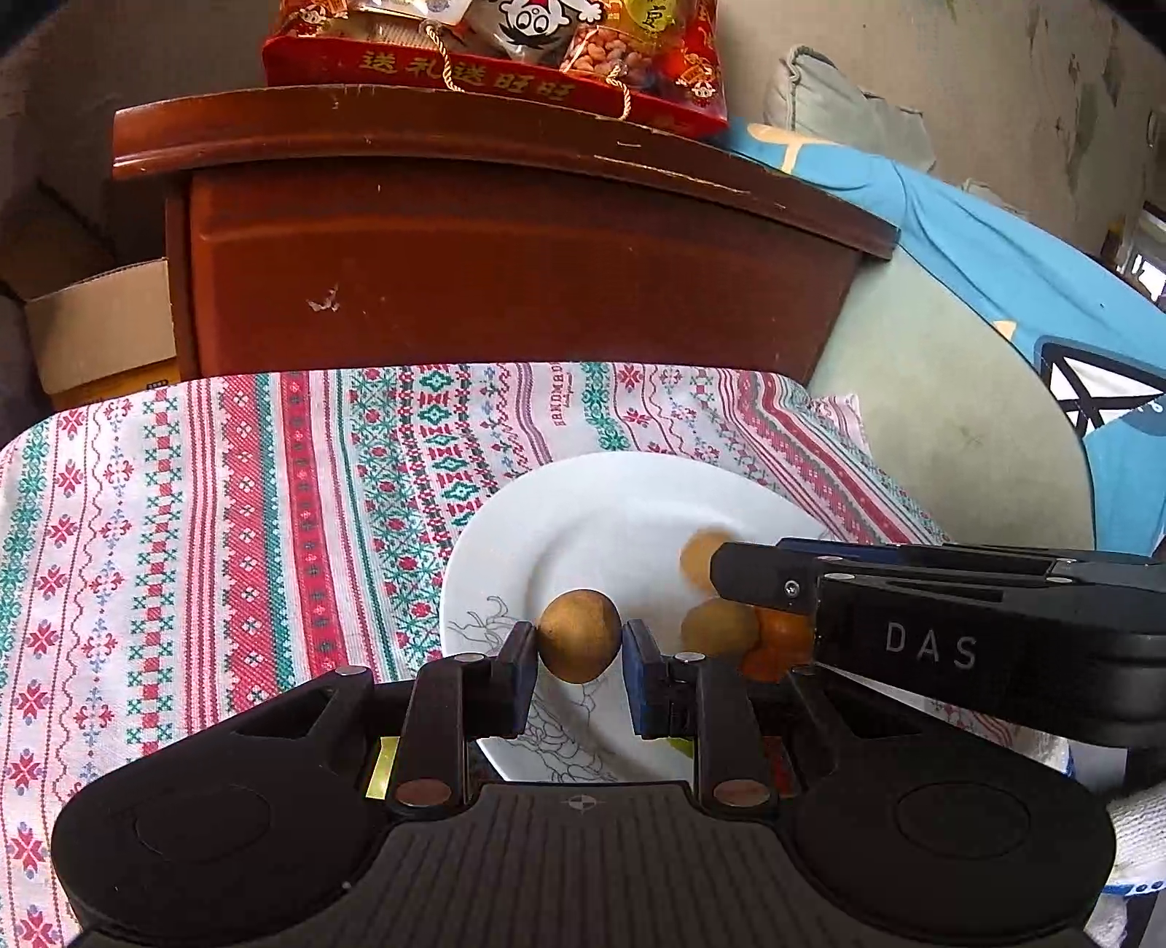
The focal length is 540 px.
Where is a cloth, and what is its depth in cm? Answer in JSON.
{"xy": [208, 545], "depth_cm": 18.5}
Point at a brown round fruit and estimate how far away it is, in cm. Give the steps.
Position in the image: (581, 623)
Opposite edges: (578, 590), (578, 683)
Size in the image = 683 - 590 = 93 px
True size ≈ 2.6 cm
Distance = focal length · true size / size in the image = 540 · 2.6 / 93 = 15.1 cm
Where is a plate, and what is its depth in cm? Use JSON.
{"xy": [609, 521], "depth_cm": 24.5}
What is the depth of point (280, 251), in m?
0.187
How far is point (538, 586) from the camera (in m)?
0.206
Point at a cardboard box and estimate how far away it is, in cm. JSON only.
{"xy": [131, 337], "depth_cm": 25.3}
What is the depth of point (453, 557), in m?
0.196
